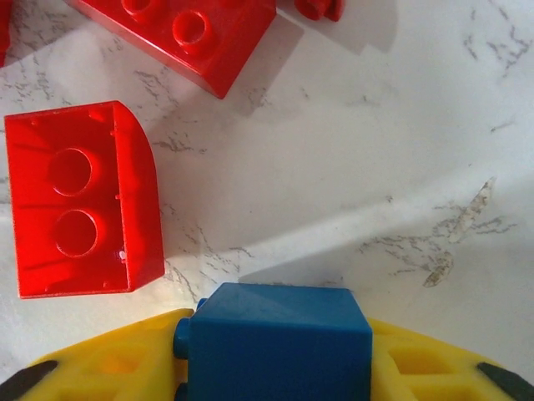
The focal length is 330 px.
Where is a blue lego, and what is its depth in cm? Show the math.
Position in the image: (259, 342)
Edges: (173, 342), (371, 342)
Size in the image = 371 − 173 = 198 px
Real size ≈ 4.3 cm
Distance from the camera = focal length × real size ÷ size in the image = 330 × 4.3 ÷ 198 = 7.2 cm
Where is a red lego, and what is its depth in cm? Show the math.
Position in the image: (82, 170)
Edges: (77, 107), (93, 293)
Size in the image = √((93 − 77)² + (293 − 107)²) = 187 px
Real size ≈ 4.8 cm
Distance from the camera = focal length × real size ÷ size in the image = 330 × 4.8 ÷ 187 = 8.5 cm
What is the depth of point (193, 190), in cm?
10.3
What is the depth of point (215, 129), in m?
0.102
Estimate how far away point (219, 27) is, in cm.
8.1
